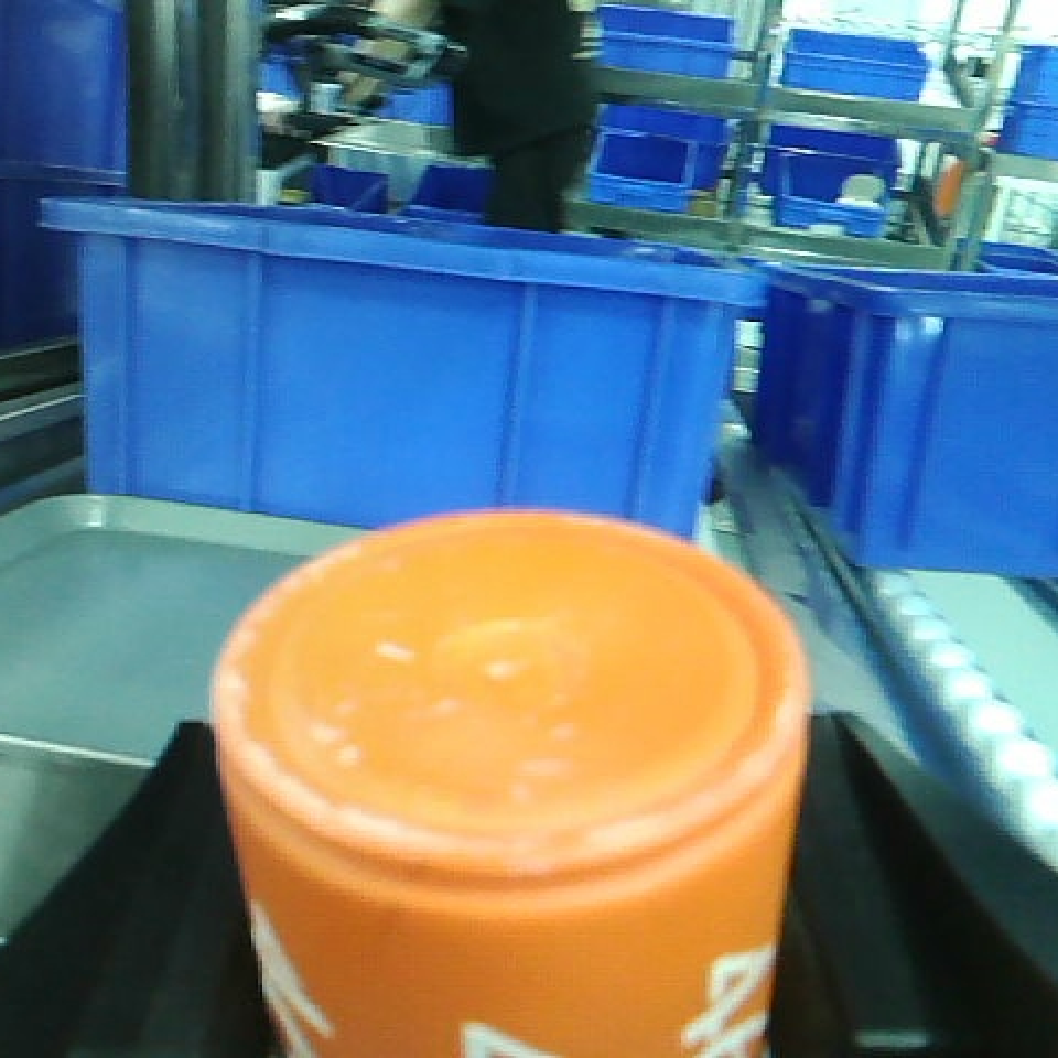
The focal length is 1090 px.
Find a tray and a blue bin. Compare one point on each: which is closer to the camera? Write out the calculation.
Tray: at (69, 622), depth ≈ 45.4 cm
Blue bin: at (358, 369), depth ≈ 54.9 cm
Comparison: 45.4 < 54.9
Closer to the camera: tray
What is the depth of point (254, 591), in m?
0.503
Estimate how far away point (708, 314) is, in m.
0.519
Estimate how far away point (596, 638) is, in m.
0.087
